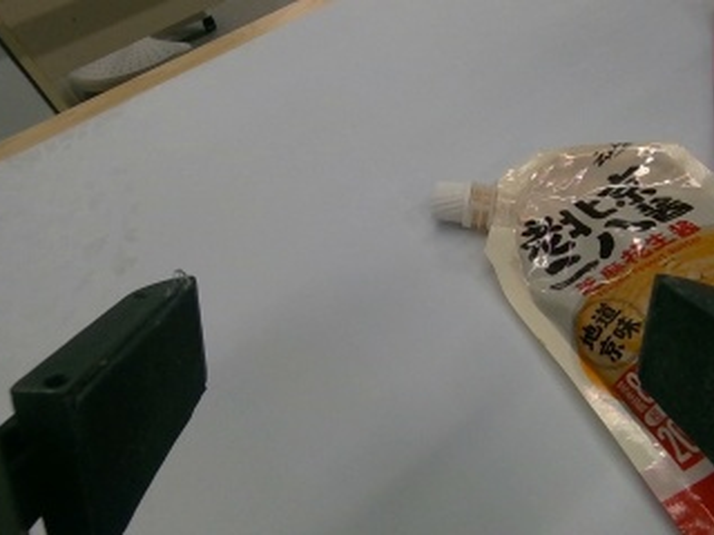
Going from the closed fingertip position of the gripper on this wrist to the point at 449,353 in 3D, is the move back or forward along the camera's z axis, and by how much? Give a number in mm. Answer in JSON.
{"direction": "forward", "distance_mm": 68}

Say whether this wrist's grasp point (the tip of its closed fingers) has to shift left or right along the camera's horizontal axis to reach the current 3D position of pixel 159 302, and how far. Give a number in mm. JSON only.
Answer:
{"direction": "left", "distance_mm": 46}

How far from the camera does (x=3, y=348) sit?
9.21 inches

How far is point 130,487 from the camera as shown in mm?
70

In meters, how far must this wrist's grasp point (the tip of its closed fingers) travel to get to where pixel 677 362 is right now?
0.054

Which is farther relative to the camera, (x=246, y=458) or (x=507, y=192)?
(x=507, y=192)

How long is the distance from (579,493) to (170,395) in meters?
0.124

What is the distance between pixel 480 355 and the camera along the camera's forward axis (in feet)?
0.584

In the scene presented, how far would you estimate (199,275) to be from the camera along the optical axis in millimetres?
237

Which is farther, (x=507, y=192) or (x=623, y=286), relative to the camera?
(x=507, y=192)

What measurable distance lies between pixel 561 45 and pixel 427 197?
152 mm

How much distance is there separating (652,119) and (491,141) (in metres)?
0.079

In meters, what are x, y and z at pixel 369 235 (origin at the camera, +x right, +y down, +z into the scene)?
(0.006, -0.015, 0.229)

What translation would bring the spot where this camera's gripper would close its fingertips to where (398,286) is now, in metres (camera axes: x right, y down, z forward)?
(0.005, 0.001, 0.093)

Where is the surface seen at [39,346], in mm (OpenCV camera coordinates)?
(-149, 37, 229)

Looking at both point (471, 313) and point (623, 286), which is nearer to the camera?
point (623, 286)

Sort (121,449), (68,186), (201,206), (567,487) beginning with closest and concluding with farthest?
(121,449), (567,487), (201,206), (68,186)

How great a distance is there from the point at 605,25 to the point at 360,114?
0.547 feet

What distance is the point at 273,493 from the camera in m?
0.163

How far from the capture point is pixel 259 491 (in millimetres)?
164

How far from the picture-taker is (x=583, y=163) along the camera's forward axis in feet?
0.677

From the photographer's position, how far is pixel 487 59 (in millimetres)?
305

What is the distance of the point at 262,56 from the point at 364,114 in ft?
0.435

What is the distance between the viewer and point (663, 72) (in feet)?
0.847

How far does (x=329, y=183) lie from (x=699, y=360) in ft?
0.671

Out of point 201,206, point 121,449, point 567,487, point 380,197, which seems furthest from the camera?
point 201,206

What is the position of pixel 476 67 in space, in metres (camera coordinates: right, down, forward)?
(0.075, -0.126, 0.302)
